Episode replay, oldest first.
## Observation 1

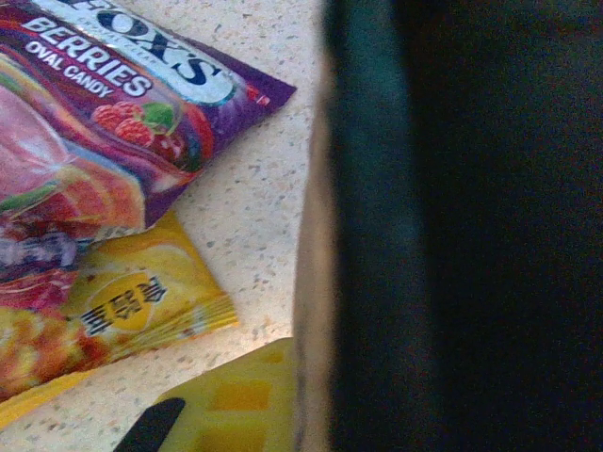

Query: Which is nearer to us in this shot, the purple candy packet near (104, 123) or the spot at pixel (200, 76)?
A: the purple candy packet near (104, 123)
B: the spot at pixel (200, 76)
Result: A
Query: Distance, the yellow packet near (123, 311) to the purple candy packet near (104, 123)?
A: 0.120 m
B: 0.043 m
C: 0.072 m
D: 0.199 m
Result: C
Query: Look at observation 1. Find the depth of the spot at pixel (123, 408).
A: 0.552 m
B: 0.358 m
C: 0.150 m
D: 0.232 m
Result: C
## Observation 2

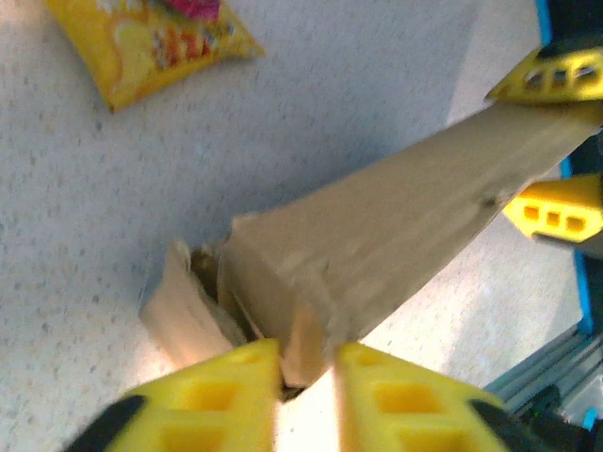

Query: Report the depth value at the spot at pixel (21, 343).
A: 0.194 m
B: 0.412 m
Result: A
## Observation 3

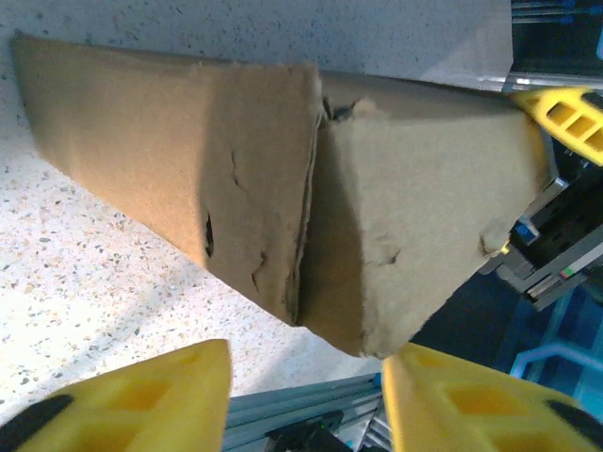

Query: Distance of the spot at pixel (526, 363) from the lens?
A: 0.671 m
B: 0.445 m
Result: A
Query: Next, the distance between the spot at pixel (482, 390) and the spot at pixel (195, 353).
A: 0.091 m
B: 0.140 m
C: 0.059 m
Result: C
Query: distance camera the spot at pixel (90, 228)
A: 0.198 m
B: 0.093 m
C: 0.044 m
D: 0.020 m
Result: A
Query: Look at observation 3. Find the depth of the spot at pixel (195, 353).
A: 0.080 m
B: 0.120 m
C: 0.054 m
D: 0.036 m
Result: A
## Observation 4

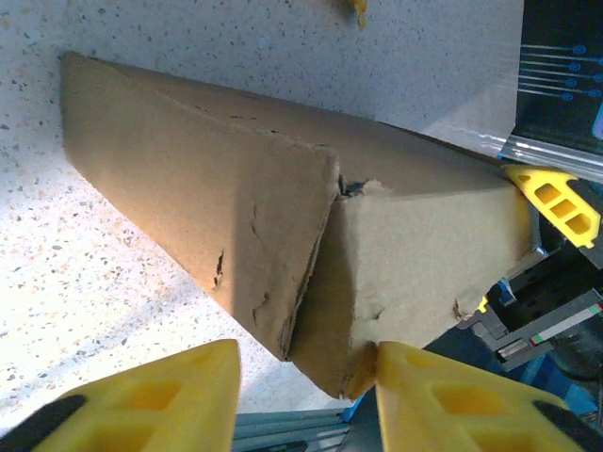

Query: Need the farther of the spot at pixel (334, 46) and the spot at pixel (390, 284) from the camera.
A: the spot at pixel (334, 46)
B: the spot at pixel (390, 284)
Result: A
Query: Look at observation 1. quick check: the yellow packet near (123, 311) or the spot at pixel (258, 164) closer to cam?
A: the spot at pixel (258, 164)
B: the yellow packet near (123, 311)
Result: B
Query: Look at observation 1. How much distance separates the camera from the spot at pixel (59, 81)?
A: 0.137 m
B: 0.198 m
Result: A
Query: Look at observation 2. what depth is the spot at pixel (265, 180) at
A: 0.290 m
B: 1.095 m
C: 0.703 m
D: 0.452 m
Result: A
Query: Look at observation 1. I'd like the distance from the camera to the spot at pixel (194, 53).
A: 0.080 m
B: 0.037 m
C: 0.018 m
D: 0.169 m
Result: D
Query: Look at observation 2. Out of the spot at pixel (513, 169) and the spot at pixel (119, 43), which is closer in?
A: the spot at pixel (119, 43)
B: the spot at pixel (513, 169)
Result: B
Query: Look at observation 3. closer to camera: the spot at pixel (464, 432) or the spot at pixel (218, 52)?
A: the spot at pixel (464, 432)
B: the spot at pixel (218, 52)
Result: A
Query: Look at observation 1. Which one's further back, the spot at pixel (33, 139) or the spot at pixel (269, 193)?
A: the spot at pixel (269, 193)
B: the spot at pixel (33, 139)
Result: A
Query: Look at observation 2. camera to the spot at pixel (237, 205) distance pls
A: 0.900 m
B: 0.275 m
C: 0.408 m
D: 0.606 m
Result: B
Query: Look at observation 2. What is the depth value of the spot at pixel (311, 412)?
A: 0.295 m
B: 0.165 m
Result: A
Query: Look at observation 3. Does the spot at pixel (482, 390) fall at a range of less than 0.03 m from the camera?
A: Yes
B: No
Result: B
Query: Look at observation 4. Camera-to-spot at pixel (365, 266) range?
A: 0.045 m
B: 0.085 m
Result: B
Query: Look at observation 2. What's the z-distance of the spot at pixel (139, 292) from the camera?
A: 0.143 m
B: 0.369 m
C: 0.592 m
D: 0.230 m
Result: D
